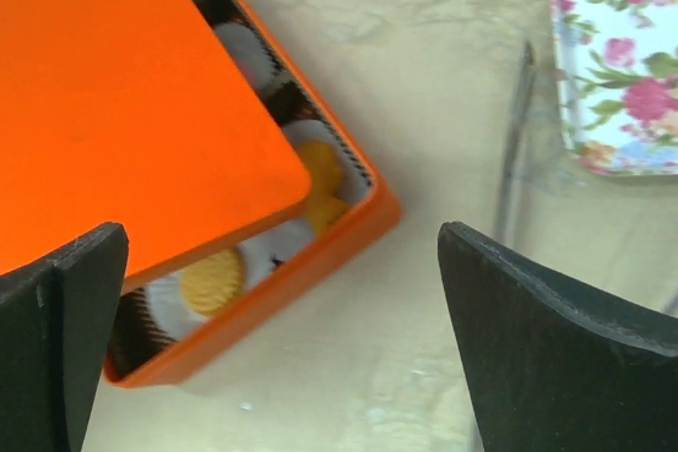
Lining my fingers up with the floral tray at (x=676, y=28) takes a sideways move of 222 millimeters to the right.
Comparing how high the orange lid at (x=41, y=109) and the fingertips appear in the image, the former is higher.
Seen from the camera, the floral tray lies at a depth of 298 millimeters.
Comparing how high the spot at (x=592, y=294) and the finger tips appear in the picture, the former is lower.
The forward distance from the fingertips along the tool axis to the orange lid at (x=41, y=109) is 104 millimeters.
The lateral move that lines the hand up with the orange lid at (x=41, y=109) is 117 millimeters to the left.
